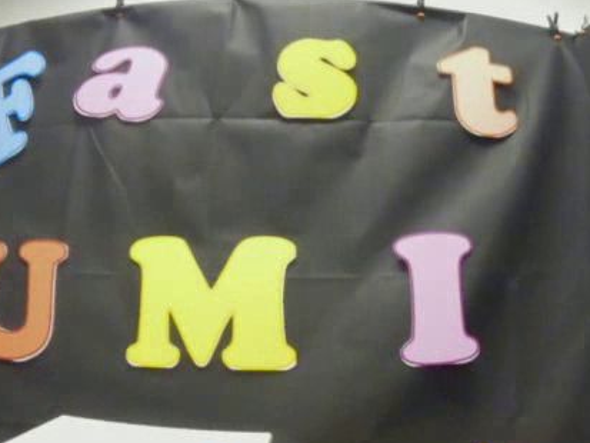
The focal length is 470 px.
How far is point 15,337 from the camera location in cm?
83.2

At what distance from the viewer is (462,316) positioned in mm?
866

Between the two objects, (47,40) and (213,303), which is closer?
(213,303)

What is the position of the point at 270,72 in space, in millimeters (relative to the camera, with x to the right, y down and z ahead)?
(-63, -407, 1041)

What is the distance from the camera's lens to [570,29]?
3.542 ft

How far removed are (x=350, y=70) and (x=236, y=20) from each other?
0.338 meters

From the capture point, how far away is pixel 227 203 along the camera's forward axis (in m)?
0.959

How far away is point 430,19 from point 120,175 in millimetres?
914

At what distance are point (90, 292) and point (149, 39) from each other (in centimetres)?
71.8

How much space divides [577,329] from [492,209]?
0.358 meters

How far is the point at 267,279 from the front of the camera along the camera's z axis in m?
0.912

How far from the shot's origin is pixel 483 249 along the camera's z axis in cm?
89.3

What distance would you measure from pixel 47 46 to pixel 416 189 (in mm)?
1041

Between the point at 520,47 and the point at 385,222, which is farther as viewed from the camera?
the point at 520,47

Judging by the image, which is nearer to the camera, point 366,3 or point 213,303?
point 213,303

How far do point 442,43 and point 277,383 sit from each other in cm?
101.4

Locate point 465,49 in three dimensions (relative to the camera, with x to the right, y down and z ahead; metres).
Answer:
(0.426, -0.526, 1.061)

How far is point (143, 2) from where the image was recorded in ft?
3.568

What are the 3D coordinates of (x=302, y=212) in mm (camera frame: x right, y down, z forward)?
(15, -22, 953)

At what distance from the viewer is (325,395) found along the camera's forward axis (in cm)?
83.3

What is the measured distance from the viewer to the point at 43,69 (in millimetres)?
1006
